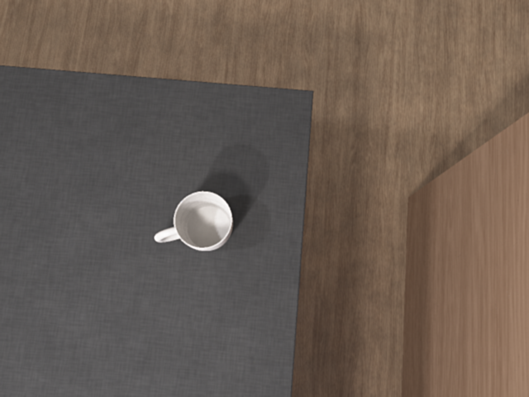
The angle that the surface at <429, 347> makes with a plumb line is 0°.
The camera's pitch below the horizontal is 79°.
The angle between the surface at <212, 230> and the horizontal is 0°.
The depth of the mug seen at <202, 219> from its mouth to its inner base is 7.3 cm.
